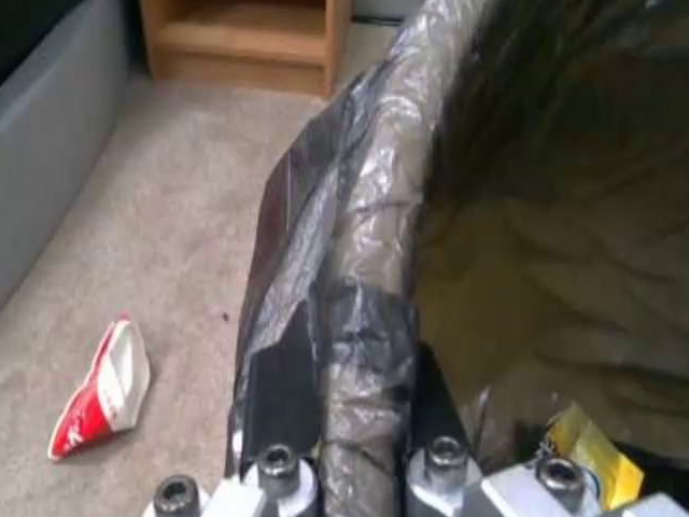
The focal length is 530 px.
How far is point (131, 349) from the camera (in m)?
0.642
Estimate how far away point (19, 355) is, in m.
0.704
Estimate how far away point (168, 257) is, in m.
0.821
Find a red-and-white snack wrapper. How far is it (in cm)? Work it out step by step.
Location: (103, 390)
Endpoints: (81, 384), (138, 414)
Size in pixels = √((138 - 81)² + (414 - 384)²) = 64 px
Actual size ≈ 7.2 cm
Depth = focal length × actual size / size in pixels = 530 × 7.2 / 64 = 59.6 cm
